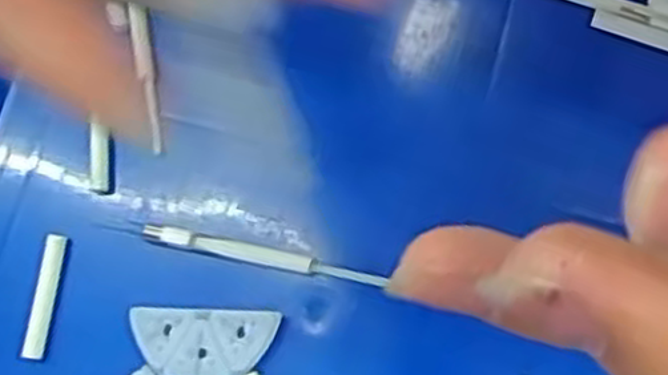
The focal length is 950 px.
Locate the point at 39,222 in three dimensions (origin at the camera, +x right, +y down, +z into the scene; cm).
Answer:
(-8.2, 1.0, 28.3)

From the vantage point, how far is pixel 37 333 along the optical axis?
0.896 ft

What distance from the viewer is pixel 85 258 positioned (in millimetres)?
277

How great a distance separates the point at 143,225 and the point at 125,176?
0.017 meters

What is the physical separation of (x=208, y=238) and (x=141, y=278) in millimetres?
21

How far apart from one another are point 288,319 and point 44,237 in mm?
75

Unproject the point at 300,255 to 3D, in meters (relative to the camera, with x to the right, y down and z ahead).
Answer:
(-0.009, 0.018, 0.264)

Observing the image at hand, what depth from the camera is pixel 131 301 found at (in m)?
0.269

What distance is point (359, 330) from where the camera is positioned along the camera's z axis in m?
0.260

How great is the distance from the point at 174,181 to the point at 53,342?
0.176 feet

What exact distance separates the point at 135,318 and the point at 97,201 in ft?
0.121

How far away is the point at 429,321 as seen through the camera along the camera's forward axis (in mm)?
257

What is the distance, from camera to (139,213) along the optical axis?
0.909 ft

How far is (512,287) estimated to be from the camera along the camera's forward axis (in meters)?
0.103

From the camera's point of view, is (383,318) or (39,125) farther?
(39,125)

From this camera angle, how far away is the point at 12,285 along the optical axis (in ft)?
0.916

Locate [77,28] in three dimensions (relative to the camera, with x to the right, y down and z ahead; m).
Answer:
(-0.035, -0.022, 0.136)

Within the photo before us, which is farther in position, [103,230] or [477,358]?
[103,230]

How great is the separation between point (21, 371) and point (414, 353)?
0.346ft

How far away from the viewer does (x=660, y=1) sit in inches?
10.30

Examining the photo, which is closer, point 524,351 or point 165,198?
point 524,351
